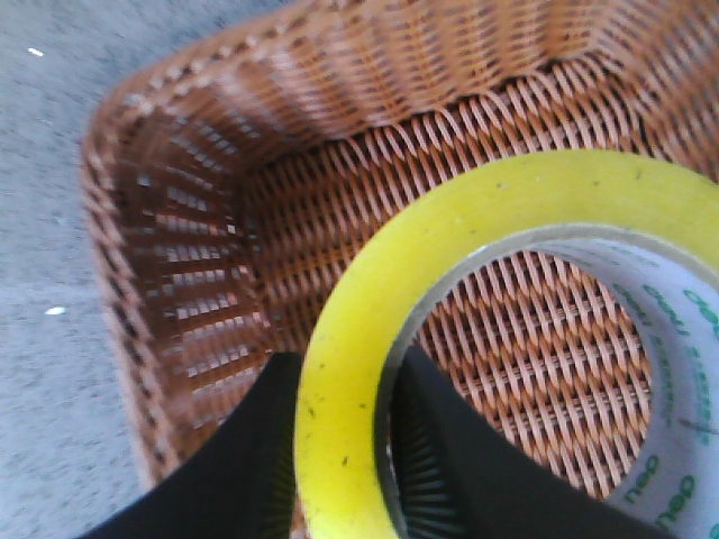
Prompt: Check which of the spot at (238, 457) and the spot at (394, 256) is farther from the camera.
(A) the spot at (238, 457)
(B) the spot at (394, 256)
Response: B

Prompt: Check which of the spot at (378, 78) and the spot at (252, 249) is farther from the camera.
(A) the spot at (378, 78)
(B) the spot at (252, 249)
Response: B

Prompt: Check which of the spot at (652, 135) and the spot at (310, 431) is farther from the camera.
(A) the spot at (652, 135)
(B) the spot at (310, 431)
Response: A

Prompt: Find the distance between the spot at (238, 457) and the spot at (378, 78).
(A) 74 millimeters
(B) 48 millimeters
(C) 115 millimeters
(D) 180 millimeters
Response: D

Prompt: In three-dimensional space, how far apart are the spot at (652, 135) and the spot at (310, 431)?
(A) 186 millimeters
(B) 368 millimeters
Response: A

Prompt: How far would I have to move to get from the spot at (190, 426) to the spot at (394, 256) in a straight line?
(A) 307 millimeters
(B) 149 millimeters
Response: B

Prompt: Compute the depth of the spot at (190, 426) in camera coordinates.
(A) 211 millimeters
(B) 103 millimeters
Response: A

